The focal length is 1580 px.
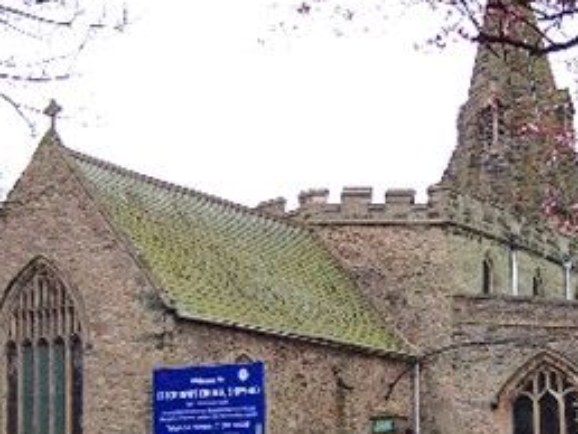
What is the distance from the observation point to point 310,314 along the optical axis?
3765 centimetres

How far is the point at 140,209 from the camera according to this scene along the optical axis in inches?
1399

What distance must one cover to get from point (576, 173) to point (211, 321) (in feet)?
68.1

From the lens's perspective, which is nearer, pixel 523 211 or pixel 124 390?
pixel 124 390

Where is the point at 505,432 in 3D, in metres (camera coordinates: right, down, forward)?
(5.46, 5.47, 39.48)

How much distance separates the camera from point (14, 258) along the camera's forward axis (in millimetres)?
33780

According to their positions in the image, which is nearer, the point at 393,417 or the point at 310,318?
the point at 393,417

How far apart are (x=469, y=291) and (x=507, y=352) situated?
2.70 meters

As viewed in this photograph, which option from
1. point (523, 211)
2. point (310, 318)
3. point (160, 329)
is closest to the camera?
point (160, 329)

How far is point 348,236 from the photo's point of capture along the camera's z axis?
43752 millimetres

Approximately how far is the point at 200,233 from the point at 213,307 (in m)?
4.53

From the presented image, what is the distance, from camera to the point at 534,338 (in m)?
39.6

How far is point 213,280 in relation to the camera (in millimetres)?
34924

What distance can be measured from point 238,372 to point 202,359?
13.3m

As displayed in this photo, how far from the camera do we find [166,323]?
3123 centimetres

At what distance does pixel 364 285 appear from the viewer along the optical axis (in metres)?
42.7

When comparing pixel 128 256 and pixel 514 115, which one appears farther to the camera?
pixel 128 256

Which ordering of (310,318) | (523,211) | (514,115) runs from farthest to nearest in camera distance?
(523,211) > (310,318) > (514,115)

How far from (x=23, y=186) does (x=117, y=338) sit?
4407mm

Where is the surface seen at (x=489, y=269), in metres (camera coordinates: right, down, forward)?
(5.84, 1.53, 45.69)

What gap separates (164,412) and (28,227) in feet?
50.5

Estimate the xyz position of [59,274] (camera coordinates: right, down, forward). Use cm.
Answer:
(-475, 119, 3316)

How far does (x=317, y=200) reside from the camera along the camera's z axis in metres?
44.7
